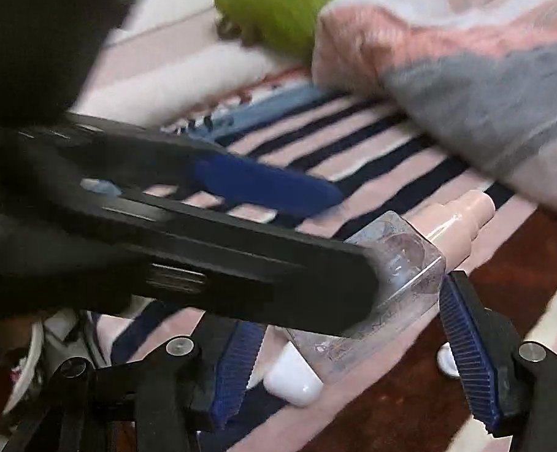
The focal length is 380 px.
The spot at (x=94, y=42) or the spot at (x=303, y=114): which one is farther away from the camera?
spot at (x=303, y=114)
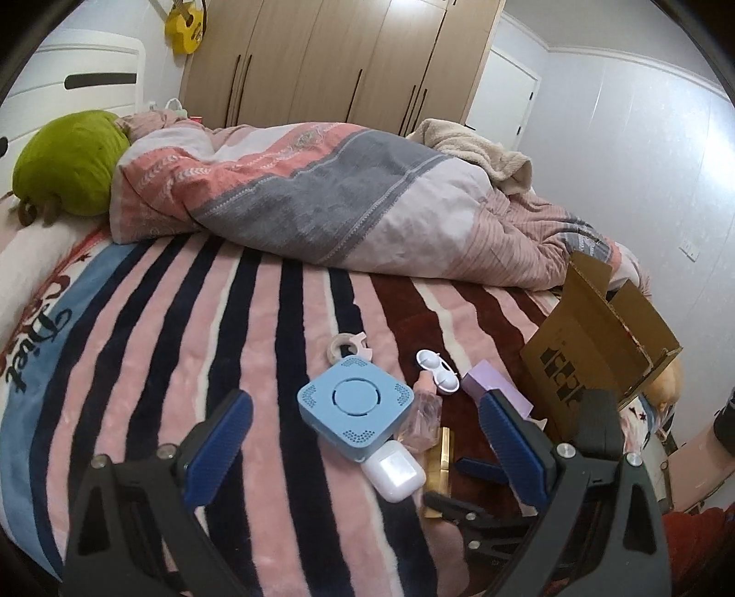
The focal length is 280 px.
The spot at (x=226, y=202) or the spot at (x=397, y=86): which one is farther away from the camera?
spot at (x=397, y=86)
